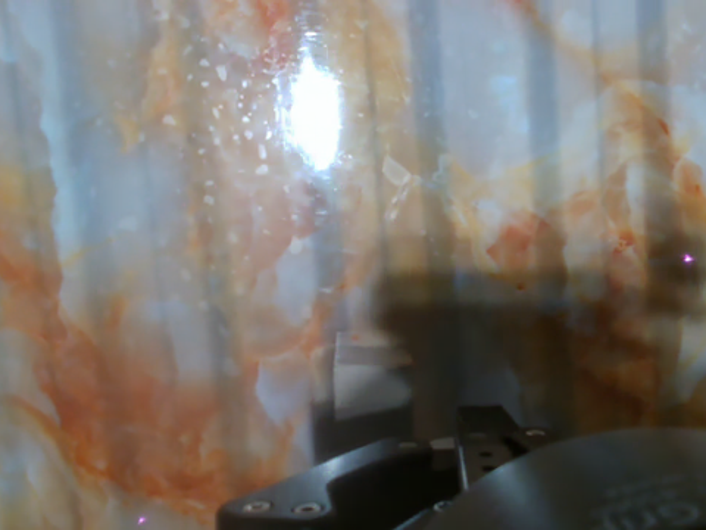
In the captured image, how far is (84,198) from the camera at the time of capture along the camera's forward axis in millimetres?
263

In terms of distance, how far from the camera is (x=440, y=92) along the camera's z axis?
261 millimetres

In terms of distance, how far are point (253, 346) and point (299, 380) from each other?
23 millimetres

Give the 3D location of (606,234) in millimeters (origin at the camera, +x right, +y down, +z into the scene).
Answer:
(103, -12, 268)

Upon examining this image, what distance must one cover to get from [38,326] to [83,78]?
3.86 inches

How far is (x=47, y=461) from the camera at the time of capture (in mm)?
273

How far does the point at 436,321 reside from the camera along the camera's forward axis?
0.887 ft

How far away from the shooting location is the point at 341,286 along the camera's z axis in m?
0.268

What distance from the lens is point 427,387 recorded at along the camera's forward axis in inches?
10.74

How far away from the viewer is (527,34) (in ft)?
0.853

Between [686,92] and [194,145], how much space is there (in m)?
0.196

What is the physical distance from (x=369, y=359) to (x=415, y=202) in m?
0.065

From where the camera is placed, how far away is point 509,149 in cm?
26.4

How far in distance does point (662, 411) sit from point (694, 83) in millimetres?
134

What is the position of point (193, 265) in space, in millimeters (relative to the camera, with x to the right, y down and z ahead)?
(-63, 0, 267)

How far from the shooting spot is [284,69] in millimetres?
259

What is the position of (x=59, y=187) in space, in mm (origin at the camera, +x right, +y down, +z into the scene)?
(-114, -30, 263)

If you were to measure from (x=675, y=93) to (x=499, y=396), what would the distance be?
14.1cm
